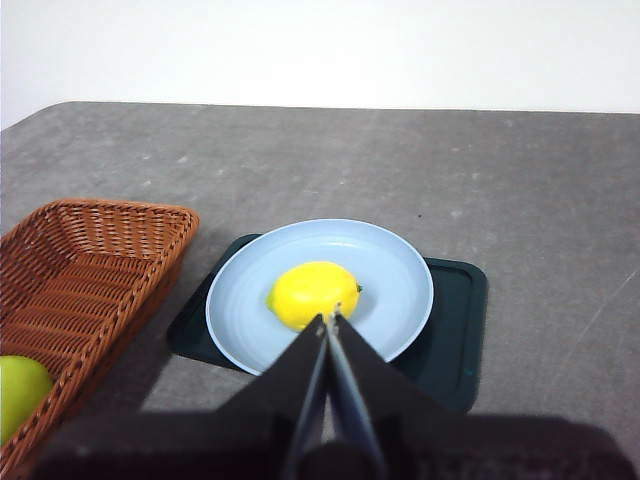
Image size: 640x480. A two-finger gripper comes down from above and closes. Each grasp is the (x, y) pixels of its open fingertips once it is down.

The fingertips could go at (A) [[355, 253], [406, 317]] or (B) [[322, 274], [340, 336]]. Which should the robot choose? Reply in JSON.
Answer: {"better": "B", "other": "misses"}

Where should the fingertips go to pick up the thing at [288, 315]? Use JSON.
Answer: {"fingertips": [[262, 316], [365, 293]]}

